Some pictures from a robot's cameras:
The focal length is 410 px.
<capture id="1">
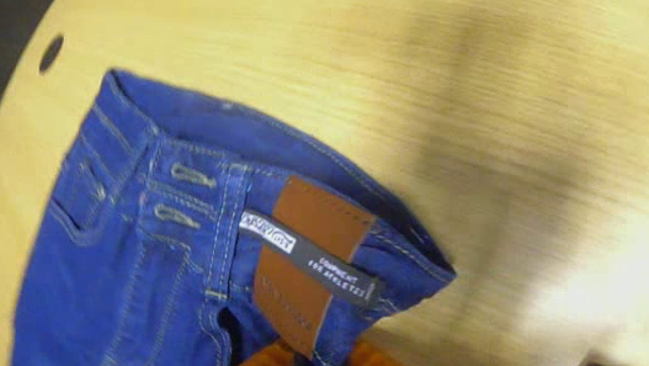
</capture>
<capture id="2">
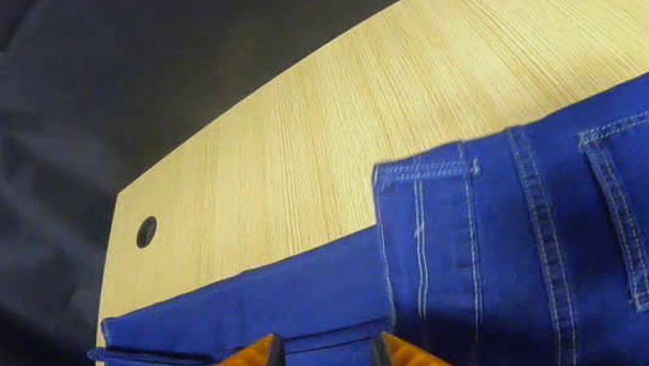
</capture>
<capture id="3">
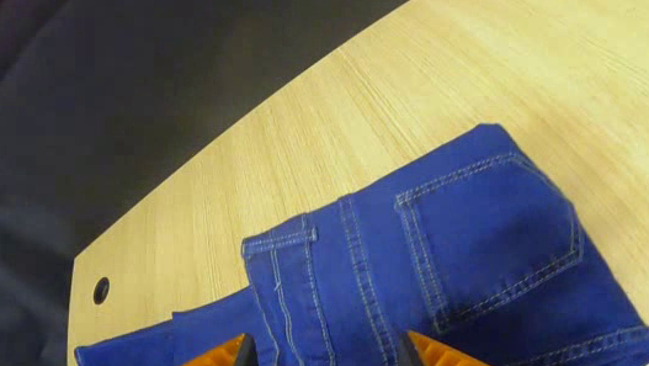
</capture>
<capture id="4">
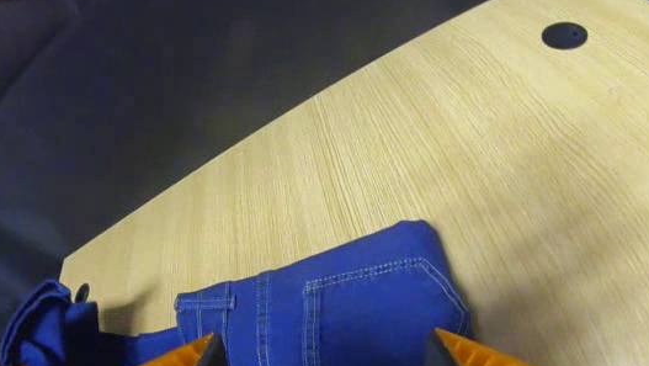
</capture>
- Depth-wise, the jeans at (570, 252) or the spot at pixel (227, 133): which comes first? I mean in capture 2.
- The jeans at (570, 252)
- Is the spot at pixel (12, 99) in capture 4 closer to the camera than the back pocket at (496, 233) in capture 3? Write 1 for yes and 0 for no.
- 0
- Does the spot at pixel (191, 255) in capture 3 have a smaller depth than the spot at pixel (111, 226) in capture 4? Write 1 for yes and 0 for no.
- 1
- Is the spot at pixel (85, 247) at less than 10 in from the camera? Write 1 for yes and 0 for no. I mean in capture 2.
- 0
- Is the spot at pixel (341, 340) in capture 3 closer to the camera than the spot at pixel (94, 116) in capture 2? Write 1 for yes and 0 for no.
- 1
